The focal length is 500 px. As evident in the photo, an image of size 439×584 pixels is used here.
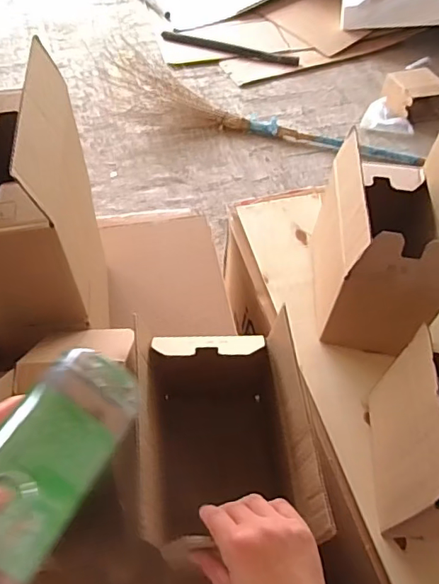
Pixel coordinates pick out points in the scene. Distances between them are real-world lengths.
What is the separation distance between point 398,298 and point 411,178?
197 millimetres

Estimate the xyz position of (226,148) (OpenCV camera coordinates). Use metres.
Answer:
(0.031, -0.696, 2.498)

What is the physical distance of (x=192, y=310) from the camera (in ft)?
2.660

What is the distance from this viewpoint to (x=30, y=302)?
22.07 inches

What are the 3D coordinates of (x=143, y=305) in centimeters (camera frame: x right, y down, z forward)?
(-12.6, 2.3, 81.2)

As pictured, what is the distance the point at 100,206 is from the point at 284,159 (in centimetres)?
91.3

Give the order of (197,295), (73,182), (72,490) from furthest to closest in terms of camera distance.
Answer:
(197,295), (73,182), (72,490)

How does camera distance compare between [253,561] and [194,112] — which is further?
[194,112]

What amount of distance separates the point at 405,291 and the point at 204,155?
193.3 cm

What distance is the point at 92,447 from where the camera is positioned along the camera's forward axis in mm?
306

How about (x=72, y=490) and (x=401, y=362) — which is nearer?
(x=72, y=490)

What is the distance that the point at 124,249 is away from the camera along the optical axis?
87.1 cm

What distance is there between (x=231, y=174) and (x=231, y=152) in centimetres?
16.6

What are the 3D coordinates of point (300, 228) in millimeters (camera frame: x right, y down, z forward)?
(145, -115, 929)

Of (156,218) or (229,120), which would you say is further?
(229,120)

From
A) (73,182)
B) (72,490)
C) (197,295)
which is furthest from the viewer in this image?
(197,295)

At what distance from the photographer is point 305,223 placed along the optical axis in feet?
3.070

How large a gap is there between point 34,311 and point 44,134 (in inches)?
7.92

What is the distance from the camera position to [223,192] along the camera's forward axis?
7.461 ft

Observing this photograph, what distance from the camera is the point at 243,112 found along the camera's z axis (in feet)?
8.726

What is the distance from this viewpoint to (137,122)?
255.8cm

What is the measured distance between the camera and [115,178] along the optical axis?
232.2cm

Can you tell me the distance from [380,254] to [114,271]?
1.414ft
